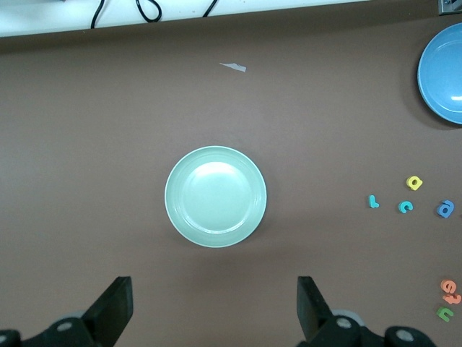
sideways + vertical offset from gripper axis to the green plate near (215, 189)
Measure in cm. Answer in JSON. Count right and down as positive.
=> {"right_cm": -2.6, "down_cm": -0.1}
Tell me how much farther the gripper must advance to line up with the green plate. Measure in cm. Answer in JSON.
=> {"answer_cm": 40.1}
